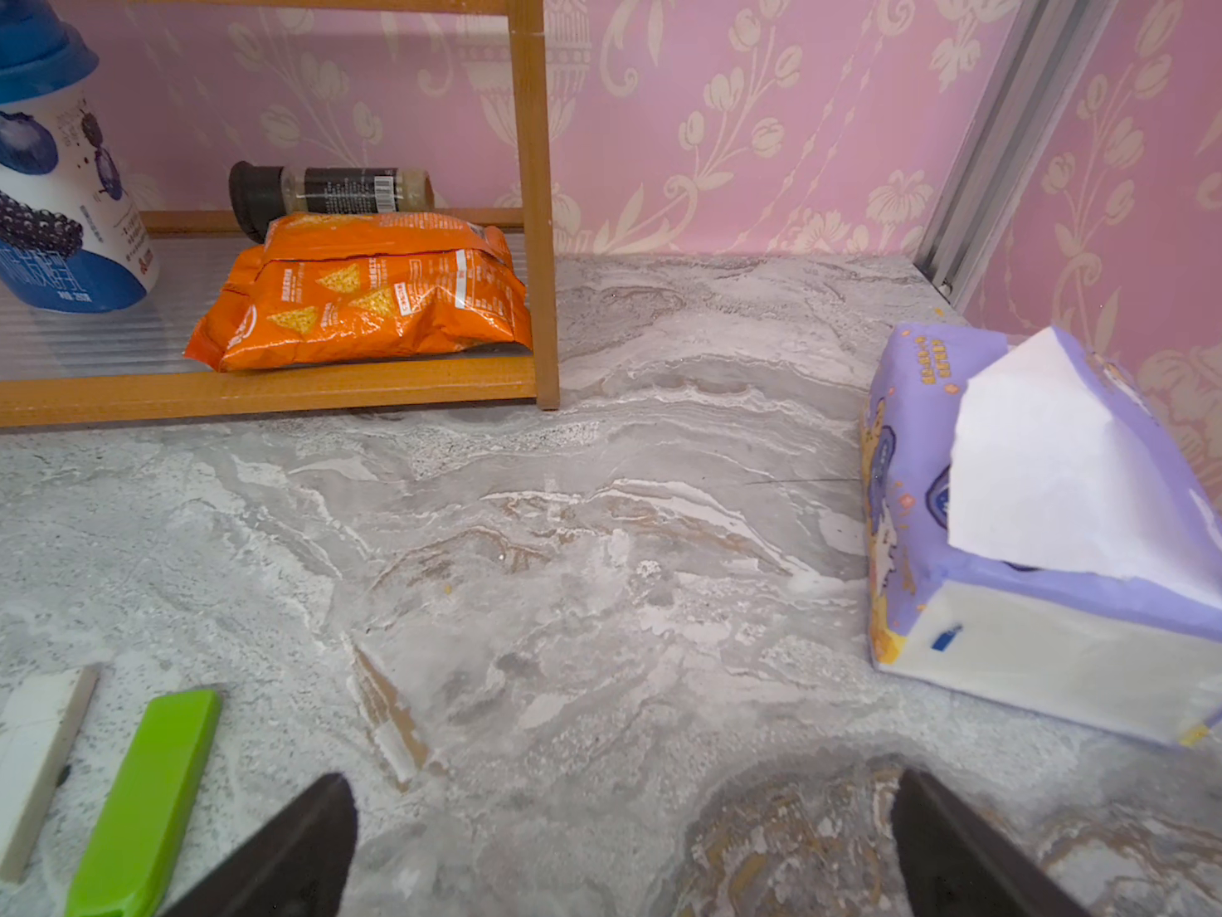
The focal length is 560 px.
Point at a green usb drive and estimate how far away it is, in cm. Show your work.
Location: (133, 845)
Opposite edges: (106, 801), (183, 832)
Span in the image = sqrt((183 - 106)^2 + (832 - 801)^2) = 83 px
Actual span ≈ 2.3 cm
Distance from the camera = focal length * actual span / span in the image = 560 * 2.3 / 83 = 15.5 cm
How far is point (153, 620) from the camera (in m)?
0.196
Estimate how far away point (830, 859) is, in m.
0.159
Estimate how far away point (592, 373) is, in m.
0.304
